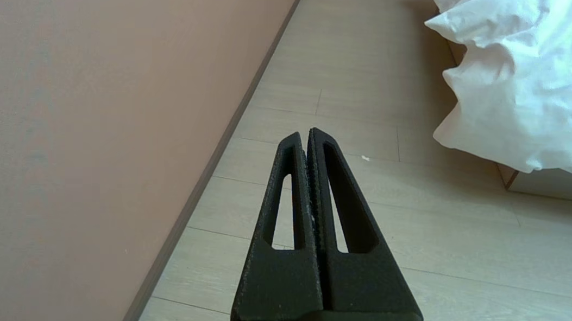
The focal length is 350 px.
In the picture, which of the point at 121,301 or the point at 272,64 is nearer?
the point at 121,301

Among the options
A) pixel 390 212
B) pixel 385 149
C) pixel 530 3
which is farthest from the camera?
pixel 385 149

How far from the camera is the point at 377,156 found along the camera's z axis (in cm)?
115.2

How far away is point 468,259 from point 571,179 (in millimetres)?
396

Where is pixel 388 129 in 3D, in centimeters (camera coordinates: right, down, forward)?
(36.3, -10.9, 126.8)

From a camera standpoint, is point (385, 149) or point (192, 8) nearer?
point (192, 8)

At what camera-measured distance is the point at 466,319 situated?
0.755 m

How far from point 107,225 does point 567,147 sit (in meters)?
0.908

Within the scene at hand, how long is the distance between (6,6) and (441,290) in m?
0.903

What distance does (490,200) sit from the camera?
102.1 centimetres

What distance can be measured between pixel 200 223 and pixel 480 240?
2.368ft

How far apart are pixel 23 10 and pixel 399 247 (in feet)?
2.817

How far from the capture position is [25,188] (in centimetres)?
39.5

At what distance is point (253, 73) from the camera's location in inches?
55.00

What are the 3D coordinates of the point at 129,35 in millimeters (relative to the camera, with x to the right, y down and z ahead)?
(-247, -198, 548)

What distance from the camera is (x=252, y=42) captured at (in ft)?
4.286

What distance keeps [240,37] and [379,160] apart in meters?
0.603

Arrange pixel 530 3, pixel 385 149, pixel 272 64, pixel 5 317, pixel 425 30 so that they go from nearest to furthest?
pixel 5 317
pixel 530 3
pixel 385 149
pixel 272 64
pixel 425 30

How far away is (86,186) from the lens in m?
0.501

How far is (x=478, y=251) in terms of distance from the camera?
892 millimetres

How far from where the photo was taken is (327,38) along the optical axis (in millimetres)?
1854

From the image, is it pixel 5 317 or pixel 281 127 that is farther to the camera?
pixel 281 127

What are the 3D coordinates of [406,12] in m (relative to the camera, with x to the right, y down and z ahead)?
(0.744, -0.913, 2.190)
